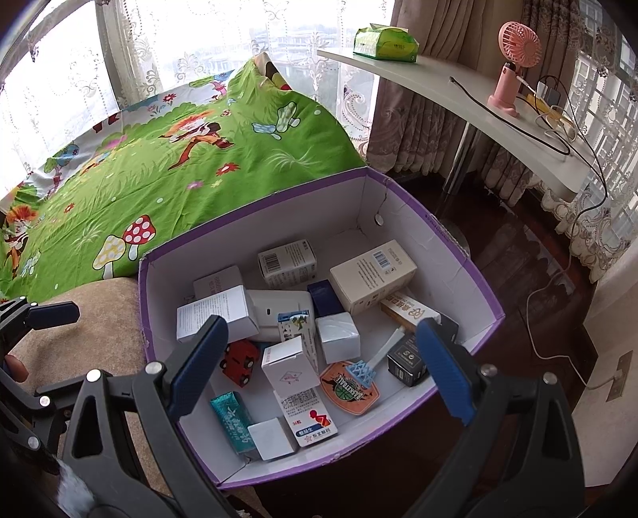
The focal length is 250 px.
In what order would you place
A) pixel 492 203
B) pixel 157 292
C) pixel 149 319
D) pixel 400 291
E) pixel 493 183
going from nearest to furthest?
pixel 149 319 < pixel 157 292 < pixel 400 291 < pixel 493 183 < pixel 492 203

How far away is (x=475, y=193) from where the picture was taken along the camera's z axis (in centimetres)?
134.4

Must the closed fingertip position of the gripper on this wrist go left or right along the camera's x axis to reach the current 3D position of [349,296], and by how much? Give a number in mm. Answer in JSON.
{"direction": "right", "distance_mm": 28}

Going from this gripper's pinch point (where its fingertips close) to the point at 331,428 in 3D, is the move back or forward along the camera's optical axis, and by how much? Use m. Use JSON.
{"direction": "forward", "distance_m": 0.061}

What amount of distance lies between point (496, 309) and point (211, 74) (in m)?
0.88

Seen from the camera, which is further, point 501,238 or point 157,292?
point 501,238

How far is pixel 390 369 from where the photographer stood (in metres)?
0.25

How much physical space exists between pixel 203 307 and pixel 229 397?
0.10 m

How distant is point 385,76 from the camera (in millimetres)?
367

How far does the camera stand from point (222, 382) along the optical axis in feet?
0.79

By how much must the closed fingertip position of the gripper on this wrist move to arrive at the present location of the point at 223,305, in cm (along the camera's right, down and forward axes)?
(-10.0, 2.0, 9.7)

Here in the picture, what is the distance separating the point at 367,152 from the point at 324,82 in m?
0.40

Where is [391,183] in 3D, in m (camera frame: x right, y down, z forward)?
(0.082, -0.078, 0.280)

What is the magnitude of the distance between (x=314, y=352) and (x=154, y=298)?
0.18m

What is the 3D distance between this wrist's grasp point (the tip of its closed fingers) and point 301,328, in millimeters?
118

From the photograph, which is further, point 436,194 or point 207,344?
point 436,194

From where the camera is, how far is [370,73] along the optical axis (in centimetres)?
78.4

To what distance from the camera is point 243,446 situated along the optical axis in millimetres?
181

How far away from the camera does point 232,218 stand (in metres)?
0.26

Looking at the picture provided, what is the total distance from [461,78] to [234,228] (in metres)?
0.62

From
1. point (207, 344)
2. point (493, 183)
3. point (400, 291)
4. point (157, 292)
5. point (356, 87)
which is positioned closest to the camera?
point (207, 344)

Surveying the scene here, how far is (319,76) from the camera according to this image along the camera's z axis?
654 mm

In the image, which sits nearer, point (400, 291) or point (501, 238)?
point (400, 291)

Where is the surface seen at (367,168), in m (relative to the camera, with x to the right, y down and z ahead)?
(0.057, -0.099, 0.294)

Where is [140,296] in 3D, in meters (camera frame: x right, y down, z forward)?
(-0.178, 0.047, 0.188)

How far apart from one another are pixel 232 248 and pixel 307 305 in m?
0.11

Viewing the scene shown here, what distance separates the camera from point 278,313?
0.881ft
